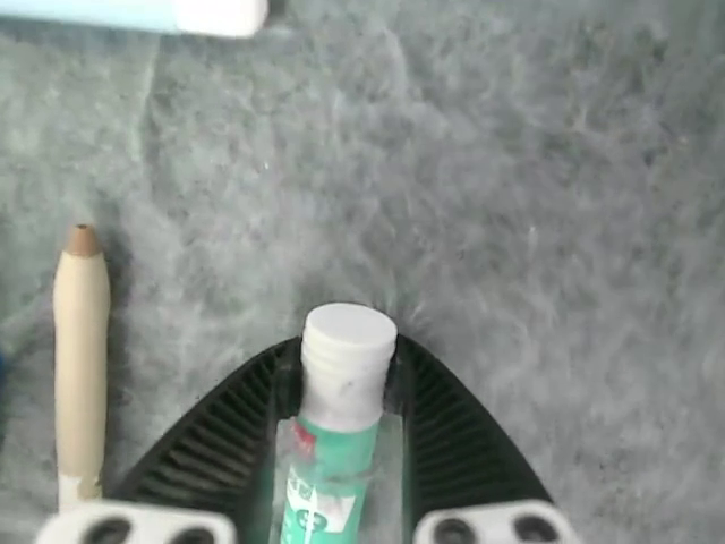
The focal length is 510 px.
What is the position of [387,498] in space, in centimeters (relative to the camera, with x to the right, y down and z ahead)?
(0.4, 6.4, 14.5)

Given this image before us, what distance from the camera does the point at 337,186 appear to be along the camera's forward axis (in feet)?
0.36

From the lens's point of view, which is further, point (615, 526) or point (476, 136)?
point (615, 526)

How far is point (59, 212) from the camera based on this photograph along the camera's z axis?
11.3 centimetres

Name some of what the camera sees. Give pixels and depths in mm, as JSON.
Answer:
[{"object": "green-and-white tube", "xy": [332, 460], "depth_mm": 118}, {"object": "tan pencil", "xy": [80, 339], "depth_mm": 119}, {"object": "white cap", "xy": [348, 334], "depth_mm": 108}, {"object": "white-capped green tube", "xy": [339, 408], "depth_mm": 112}]

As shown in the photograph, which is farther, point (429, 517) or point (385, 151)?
point (385, 151)

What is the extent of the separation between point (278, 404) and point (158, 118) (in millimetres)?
64

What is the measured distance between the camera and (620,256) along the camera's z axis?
0.11 metres

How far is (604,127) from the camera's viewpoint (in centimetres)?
10.4

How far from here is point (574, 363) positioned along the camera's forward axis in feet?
0.41

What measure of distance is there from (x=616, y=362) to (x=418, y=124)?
0.248 ft

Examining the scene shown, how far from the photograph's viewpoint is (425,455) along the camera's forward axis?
0.09 metres

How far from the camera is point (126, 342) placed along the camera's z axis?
0.13 m

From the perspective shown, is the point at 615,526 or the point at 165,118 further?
the point at 615,526

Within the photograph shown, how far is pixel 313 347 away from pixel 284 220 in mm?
28

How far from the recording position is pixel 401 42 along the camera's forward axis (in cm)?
9.8

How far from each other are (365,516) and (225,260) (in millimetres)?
86

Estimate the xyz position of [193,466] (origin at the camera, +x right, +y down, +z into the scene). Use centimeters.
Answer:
(-3.0, 3.3, 8.6)
